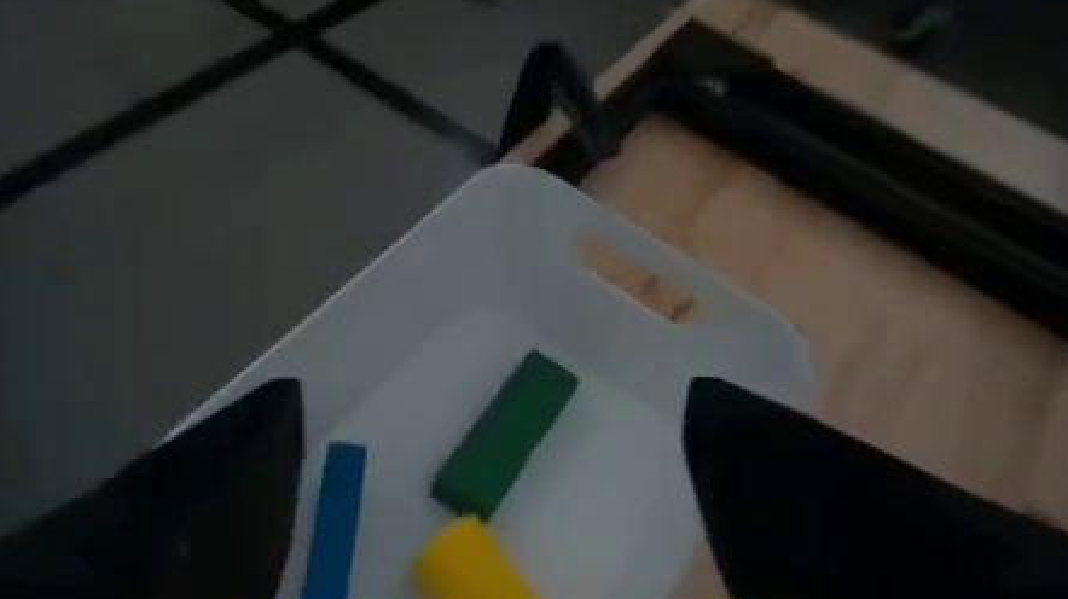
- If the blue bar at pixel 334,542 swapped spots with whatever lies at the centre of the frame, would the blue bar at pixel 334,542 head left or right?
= right
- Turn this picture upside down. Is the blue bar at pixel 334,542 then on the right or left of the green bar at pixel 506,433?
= right
